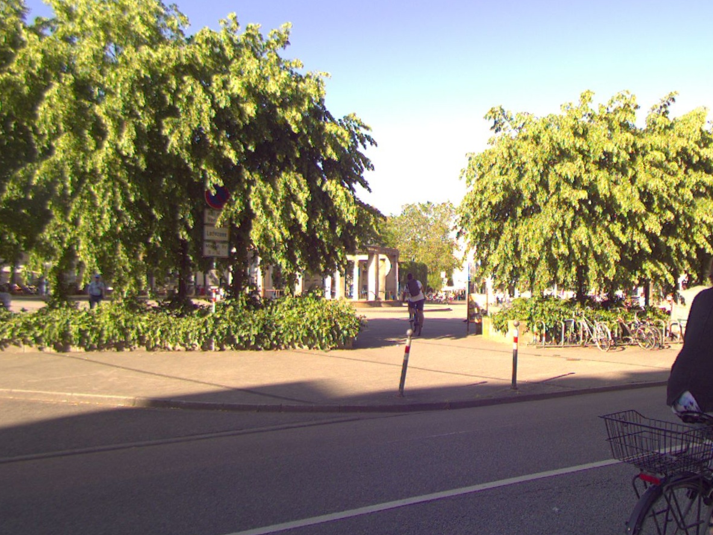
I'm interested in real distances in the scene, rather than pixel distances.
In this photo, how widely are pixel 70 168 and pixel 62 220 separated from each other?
1242 millimetres

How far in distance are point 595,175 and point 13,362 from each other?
13667 mm

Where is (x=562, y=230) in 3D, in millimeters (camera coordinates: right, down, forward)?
(5467, -943, 15160)

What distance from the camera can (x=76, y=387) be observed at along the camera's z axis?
9.04 meters

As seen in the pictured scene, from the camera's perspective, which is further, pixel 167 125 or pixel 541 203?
pixel 541 203

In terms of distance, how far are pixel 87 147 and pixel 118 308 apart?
375cm

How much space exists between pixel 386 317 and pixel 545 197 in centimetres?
1036

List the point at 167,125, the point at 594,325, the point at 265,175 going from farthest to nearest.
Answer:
the point at 594,325 → the point at 265,175 → the point at 167,125

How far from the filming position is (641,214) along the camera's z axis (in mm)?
15176

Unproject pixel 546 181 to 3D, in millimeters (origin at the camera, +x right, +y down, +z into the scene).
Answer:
(4984, -2189, 15088)

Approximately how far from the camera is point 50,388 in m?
8.98

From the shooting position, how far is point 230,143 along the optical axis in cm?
1315

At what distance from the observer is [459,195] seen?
18434mm

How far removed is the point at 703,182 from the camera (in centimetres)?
1686

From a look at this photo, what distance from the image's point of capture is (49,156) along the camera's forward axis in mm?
12409

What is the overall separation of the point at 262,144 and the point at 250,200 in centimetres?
194

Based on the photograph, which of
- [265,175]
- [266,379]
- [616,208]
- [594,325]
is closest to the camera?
[266,379]

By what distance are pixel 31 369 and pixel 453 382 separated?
6.98 meters

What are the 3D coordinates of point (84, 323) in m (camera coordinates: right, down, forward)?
(-5.72, 1.17, 13.52)

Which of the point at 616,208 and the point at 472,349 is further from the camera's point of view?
the point at 616,208

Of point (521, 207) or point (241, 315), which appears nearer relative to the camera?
point (241, 315)

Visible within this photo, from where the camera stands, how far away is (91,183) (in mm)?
12271

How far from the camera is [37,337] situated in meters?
13.4
